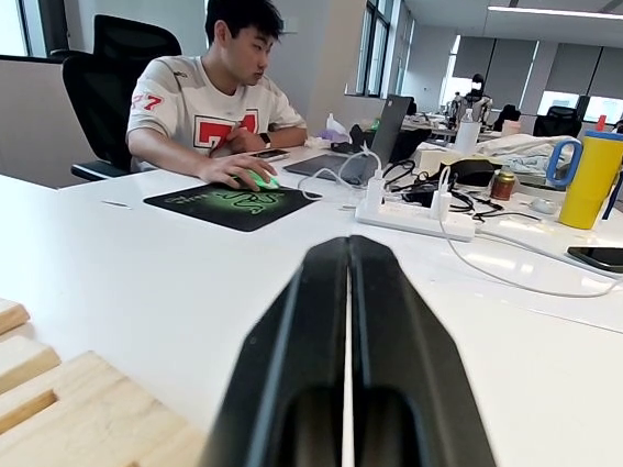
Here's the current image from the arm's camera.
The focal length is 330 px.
Longest side of the yellow mug — how long? Answer in a sentence.
In real life, the yellow mug is about 20.0cm long.

How far from the camera would you say the yellow mug is? Answer in a sentence.
The distance from the camera to the yellow mug is 69.6cm.

